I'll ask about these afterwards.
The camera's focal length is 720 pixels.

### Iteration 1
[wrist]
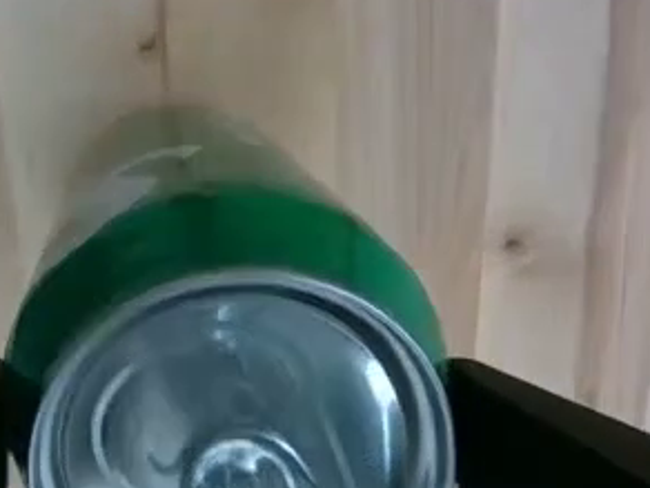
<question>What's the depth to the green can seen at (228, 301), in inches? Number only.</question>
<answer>3.4</answer>
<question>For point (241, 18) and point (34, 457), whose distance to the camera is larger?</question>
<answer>point (241, 18)</answer>
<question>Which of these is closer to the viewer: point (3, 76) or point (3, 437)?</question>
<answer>point (3, 437)</answer>

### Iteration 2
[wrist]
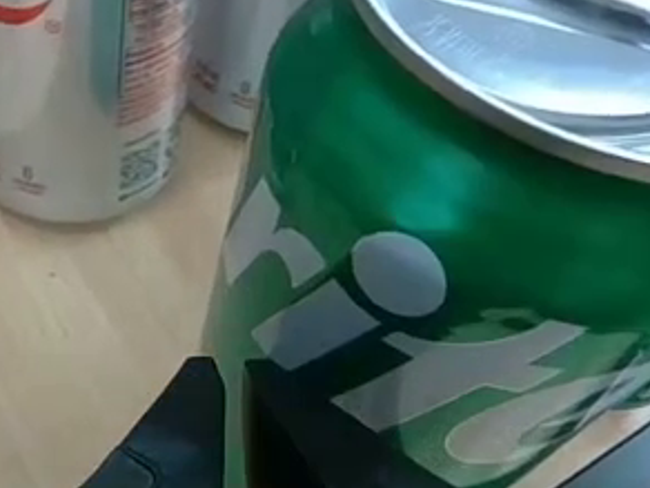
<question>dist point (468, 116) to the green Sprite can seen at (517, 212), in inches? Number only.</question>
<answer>0.4</answer>

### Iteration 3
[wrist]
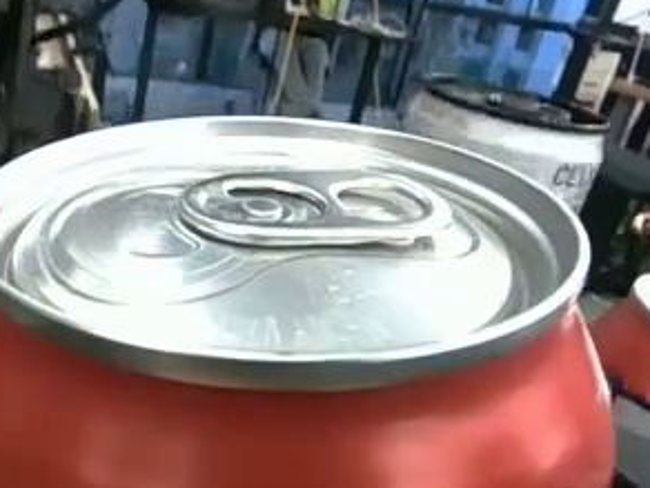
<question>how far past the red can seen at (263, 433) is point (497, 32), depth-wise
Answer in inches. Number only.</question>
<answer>188.3</answer>
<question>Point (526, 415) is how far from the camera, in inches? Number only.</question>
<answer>2.7</answer>
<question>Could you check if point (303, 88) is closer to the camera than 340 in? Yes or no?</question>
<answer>Yes.</answer>

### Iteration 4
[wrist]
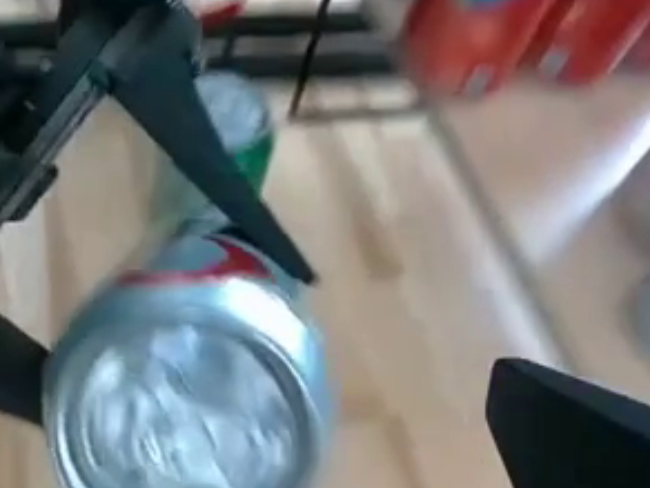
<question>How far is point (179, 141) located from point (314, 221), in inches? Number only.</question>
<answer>13.5</answer>

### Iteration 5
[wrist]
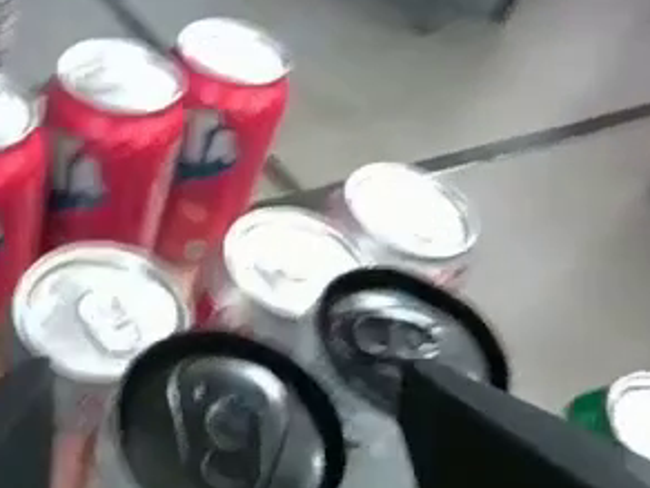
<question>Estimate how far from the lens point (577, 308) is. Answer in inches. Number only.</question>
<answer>86.9</answer>
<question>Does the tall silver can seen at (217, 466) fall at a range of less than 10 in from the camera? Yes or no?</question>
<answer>Yes.</answer>
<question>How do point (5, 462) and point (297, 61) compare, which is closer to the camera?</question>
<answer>point (5, 462)</answer>
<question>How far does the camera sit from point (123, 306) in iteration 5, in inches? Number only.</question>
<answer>8.5</answer>
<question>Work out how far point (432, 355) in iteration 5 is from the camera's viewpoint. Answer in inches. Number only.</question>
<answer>7.7</answer>
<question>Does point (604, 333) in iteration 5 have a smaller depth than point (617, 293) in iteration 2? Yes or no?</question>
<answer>No.</answer>
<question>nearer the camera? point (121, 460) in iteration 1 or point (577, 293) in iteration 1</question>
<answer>point (121, 460) in iteration 1</answer>
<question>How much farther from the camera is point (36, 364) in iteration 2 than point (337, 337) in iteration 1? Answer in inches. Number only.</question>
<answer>3.2</answer>
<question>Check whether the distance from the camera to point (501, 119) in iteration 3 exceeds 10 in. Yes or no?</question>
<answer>No.</answer>
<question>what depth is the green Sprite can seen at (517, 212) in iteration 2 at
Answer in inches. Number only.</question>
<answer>3.1</answer>
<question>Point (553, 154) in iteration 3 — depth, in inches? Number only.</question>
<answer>8.3</answer>
